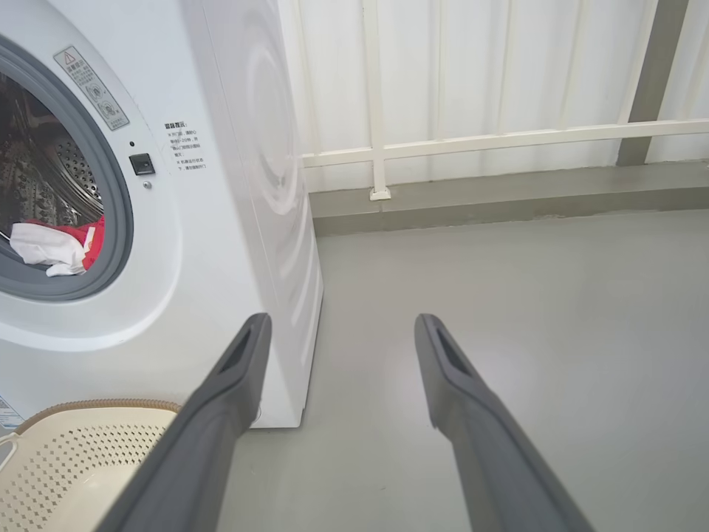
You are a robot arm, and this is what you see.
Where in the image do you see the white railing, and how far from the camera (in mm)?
523,136, 1234 mm
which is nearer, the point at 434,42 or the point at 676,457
The point at 676,457 is closer.
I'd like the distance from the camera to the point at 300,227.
It's about 710 mm away.
